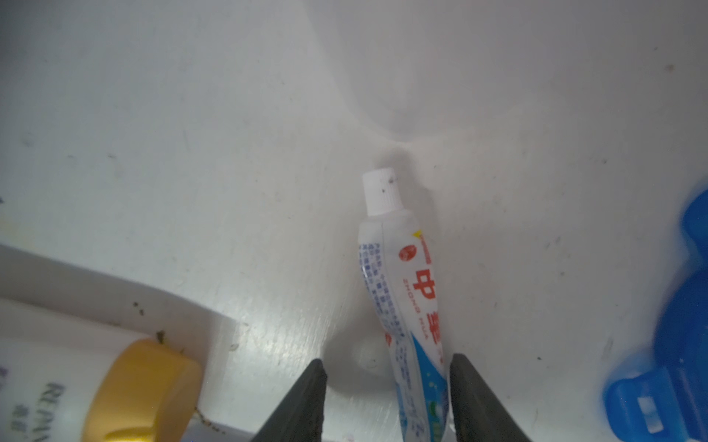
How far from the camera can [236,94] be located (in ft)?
0.278

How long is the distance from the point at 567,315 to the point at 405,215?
0.254ft

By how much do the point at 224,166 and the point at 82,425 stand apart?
8.2cm

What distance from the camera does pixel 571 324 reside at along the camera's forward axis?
99 mm

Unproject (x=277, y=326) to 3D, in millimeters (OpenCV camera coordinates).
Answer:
(-37, 35, 96)

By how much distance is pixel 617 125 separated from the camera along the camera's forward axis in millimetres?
92

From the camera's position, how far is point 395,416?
10.2cm

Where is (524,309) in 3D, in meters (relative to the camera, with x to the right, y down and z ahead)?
(0.060, 0.029, 0.098)

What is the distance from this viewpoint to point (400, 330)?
0.082 metres

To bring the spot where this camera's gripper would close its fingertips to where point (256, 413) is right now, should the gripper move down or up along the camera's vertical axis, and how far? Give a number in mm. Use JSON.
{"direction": "down", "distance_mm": 18}

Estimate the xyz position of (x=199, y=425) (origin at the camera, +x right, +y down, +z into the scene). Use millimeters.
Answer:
(-70, 73, 99)

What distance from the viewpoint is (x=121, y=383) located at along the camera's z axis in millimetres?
75

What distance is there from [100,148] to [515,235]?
15.1cm

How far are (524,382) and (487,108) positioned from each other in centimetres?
10.2

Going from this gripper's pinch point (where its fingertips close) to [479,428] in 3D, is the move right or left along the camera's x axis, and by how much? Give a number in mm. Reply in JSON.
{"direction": "right", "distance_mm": 26}

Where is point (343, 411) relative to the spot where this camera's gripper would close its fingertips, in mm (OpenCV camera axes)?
(-13, 18, 6)

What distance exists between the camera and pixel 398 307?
3.17 inches

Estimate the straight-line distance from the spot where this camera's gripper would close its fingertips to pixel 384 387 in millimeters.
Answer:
11

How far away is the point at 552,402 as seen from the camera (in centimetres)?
10.3

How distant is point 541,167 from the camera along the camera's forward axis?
0.303 ft

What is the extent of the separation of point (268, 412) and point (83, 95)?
12.5 cm

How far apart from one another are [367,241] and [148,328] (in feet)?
0.291
